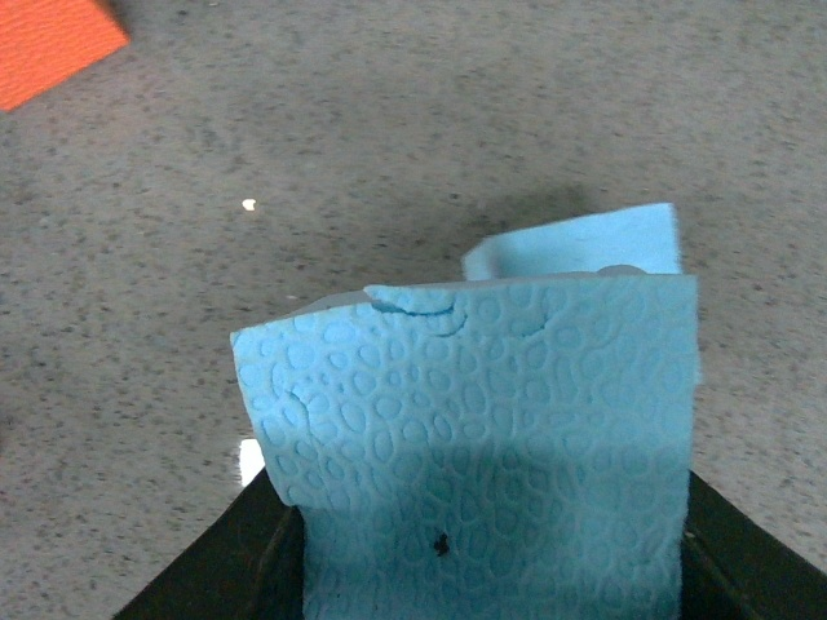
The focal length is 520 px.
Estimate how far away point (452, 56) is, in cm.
22.2
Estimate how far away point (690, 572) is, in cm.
6.4
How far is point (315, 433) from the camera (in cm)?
7.0
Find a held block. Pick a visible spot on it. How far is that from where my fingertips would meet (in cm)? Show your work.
Where the fingertips would meet: at (465, 411), depth ≈ 10.2 cm
Held block: at (478, 425), depth ≈ 6.7 cm
Forward = object depth − fingertip depth = 6.7 − 10.2 = -3.5 cm
Right of the fingertips ≈ -0.2 cm
Down from the fingertips ≈ -0.4 cm
Total distance = √(forward² + right² + down²) = √((-3.5)² + (-0.2)² + (-0.4)²) = 3.5 cm
